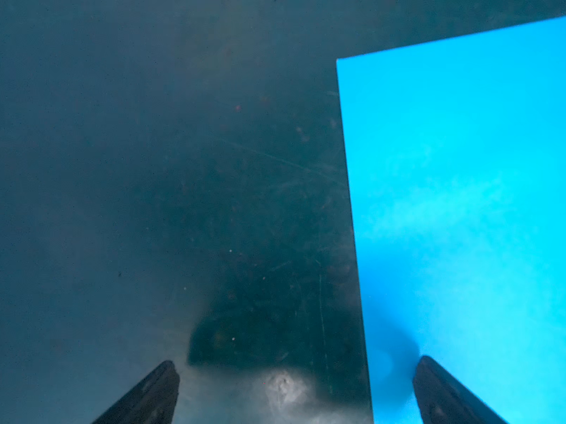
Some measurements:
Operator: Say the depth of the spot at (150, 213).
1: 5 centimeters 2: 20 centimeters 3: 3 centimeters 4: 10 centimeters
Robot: 4
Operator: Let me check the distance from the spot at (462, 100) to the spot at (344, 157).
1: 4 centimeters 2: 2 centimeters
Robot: 1
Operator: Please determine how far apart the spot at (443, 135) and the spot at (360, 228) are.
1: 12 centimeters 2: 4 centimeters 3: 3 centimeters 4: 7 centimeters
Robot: 2
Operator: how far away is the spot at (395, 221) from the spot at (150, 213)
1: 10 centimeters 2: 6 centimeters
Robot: 1
